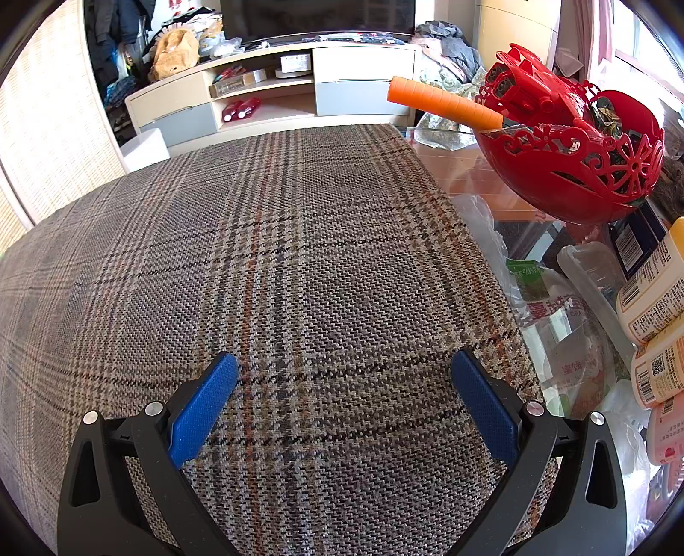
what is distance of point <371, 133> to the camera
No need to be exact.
The camera is 25cm from point <371, 133>.
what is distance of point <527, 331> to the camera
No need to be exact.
The camera is 23cm from point <527, 331>.
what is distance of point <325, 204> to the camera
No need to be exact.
The camera is 18cm from point <325, 204>.
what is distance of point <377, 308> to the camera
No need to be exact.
The camera is 13cm from point <377, 308>.
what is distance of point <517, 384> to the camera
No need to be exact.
The camera is 10cm from point <517, 384>.
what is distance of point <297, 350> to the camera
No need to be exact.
The camera is 12cm from point <297, 350>.
